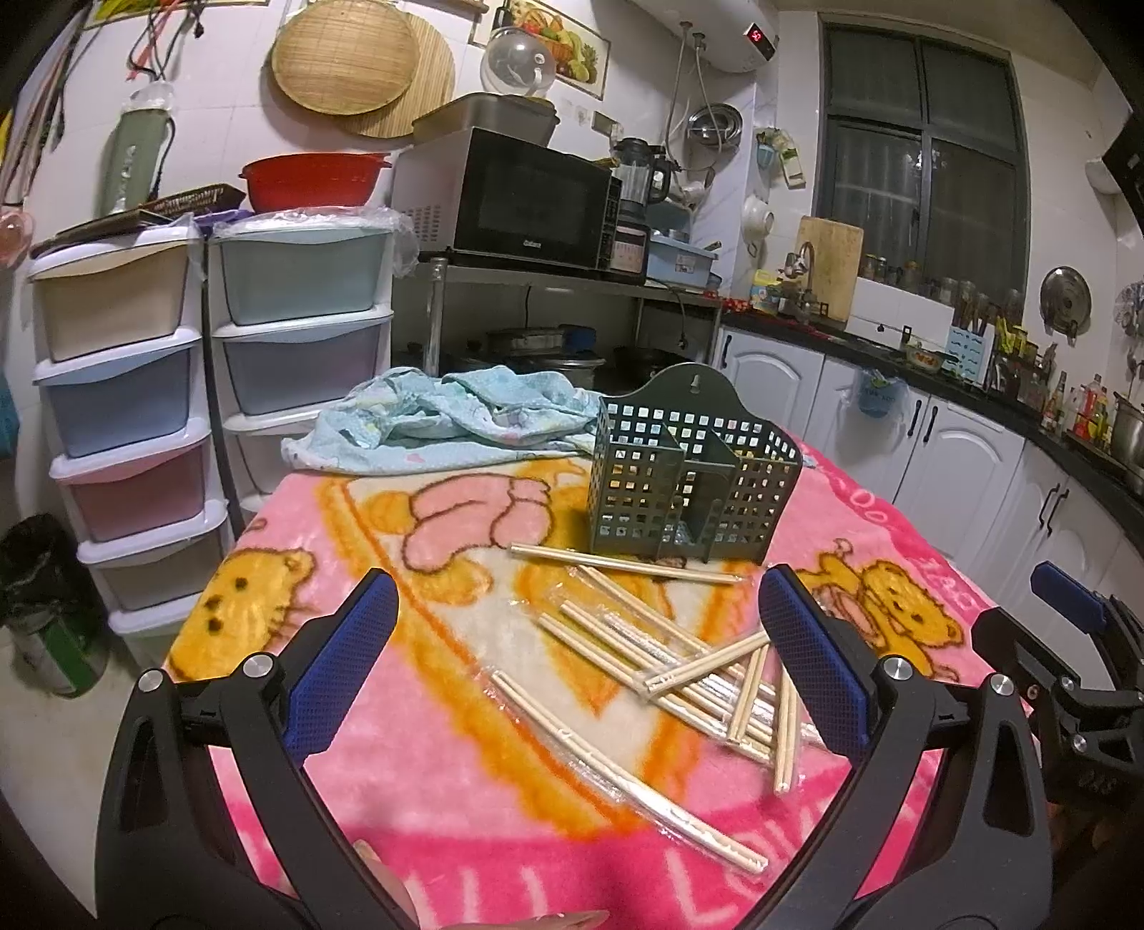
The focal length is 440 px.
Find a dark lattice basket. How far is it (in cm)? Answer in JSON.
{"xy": [693, 476], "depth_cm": 37.5}
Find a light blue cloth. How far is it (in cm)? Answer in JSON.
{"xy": [407, 421], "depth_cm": 48.6}
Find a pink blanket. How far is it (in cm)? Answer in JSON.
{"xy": [490, 831], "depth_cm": 15.0}
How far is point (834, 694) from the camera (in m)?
0.067
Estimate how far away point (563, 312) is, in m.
1.480
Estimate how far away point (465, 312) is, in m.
1.196
